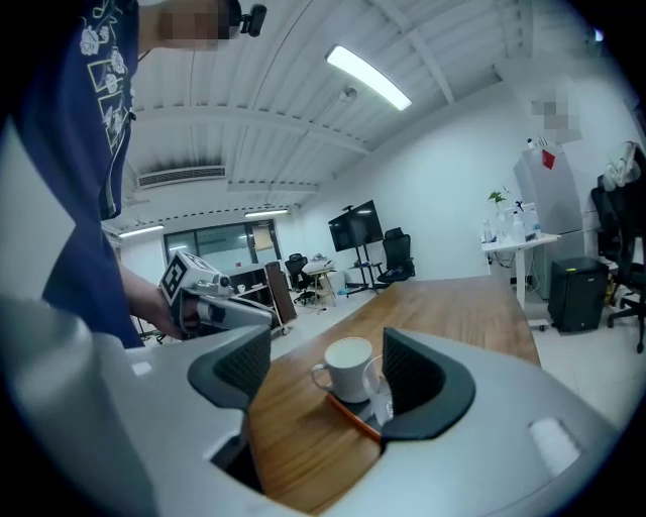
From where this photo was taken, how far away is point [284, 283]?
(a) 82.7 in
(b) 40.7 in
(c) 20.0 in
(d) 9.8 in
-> a
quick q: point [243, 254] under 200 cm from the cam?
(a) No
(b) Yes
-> a
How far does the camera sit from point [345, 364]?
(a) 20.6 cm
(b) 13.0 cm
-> a
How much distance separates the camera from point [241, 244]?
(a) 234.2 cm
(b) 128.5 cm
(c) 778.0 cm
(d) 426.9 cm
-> d
